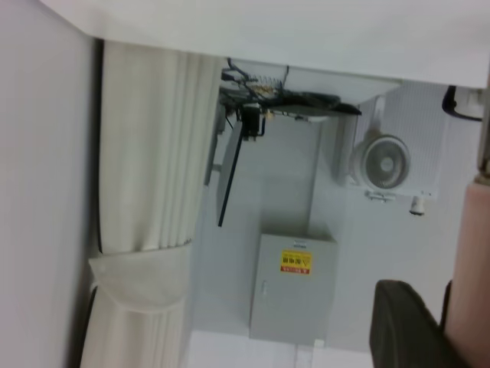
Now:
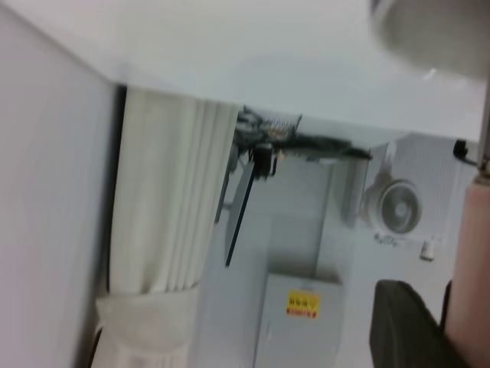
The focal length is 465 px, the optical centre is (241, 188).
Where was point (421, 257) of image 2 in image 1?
[411, 212]
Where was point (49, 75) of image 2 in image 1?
[23, 27]
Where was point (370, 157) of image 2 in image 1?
[359, 113]
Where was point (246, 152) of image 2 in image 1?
[233, 112]
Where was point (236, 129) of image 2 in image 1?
[222, 88]
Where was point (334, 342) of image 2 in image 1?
[327, 297]
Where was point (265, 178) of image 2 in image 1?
[254, 138]
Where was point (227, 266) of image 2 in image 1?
[219, 227]
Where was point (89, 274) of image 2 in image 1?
[81, 234]
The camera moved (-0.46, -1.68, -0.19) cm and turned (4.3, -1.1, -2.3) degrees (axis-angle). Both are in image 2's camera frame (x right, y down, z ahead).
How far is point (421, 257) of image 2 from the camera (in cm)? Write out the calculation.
Same point in image 1: (411, 212)
Lens distortion: small
Corrected for the turn = (411, 212) rotated by (-4.3, 1.1, 2.3) degrees = (421, 255)
Parallax in y = 255 - 257 = -2 px, too small to triangulate
Estimated depth: about 273.2 cm
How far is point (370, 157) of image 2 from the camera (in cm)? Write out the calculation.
Same point in image 1: (359, 113)
Lens distortion: small
Corrected for the turn = (359, 113) rotated by (-4.3, 1.1, 2.3) degrees = (370, 153)
Parallax in y = 153 - 157 = -4 px, too small to triangulate
Estimated depth: about 162.4 cm
